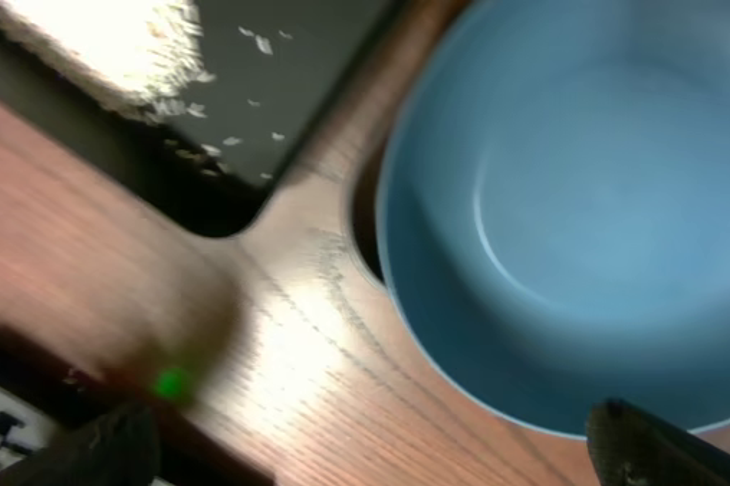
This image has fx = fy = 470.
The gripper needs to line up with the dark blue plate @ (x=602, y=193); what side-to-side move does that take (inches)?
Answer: 4.2 inches right
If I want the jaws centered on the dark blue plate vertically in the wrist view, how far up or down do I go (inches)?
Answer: 0.2 inches up
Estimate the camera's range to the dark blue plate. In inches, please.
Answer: around 8.4 inches
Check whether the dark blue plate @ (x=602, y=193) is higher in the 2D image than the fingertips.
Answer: yes
